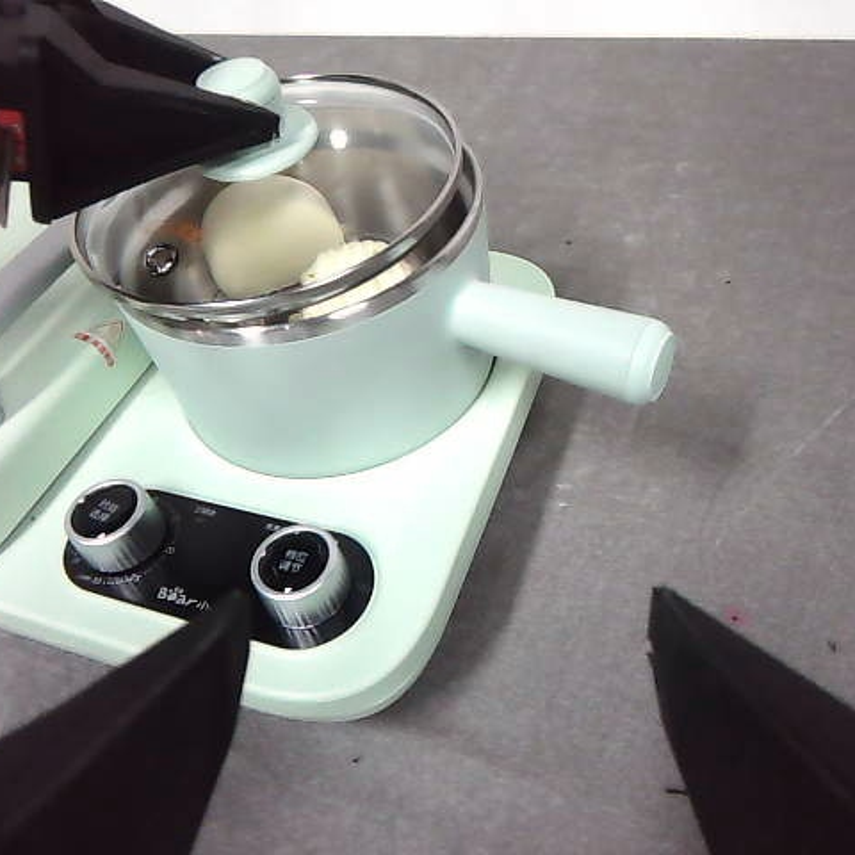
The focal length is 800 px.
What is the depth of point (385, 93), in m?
0.35
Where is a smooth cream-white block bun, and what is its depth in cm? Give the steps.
Position in the image: (266, 227)
Edges: (206, 253), (332, 210)
Size in the image = sqrt((332 - 206)^2 + (253 - 210)^2) = 133 px
Real size ≈ 6.0 cm
Distance = focal length * real size / size in the image = 800 * 6.0 / 133 = 36.1 cm
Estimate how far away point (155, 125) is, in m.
0.27
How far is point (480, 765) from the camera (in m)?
0.31
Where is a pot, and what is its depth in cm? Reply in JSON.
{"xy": [330, 374], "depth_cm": 29.6}
